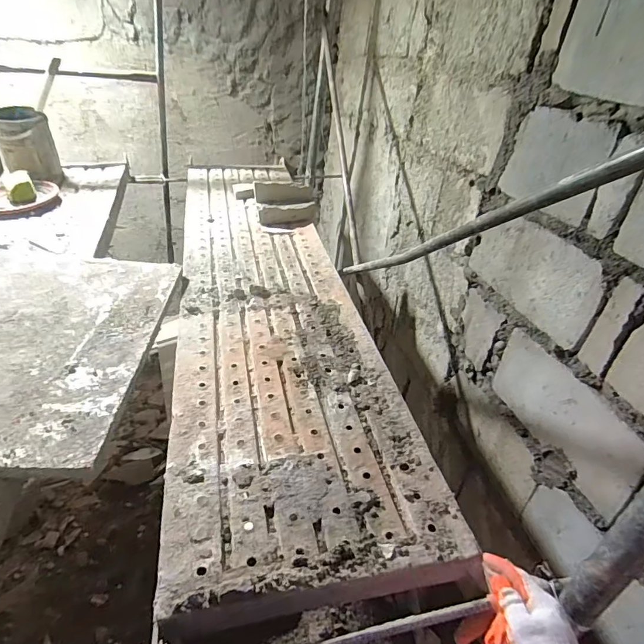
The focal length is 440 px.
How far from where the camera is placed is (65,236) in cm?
127.0

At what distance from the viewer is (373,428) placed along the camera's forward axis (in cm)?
73.5

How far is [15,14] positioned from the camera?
69.52 inches

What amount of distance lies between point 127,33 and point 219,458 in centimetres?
203.9

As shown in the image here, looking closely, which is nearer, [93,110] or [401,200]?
[401,200]

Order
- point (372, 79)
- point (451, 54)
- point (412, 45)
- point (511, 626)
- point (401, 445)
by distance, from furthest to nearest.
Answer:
point (372, 79) → point (412, 45) → point (451, 54) → point (401, 445) → point (511, 626)

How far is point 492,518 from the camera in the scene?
3.781ft

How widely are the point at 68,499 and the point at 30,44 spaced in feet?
5.949

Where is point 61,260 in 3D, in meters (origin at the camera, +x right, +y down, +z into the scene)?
(-0.643, -0.151, 1.097)

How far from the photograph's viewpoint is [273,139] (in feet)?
7.391

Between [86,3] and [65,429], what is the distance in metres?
1.936

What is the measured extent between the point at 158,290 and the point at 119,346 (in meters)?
0.213

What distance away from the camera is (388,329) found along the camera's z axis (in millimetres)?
1728

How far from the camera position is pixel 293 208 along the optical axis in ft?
4.611

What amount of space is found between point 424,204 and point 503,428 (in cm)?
72.4

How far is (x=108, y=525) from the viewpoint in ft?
4.575

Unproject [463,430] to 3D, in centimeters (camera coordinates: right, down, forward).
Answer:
(40.8, 31.3, 125.5)

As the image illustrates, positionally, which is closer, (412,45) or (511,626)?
(511,626)

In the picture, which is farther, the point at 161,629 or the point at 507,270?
the point at 507,270

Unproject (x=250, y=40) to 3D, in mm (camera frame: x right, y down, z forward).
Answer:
(-323, -1285, 2031)

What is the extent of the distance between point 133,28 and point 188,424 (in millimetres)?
1961

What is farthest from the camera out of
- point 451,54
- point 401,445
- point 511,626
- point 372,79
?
point 372,79

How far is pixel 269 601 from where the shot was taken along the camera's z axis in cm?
49.1
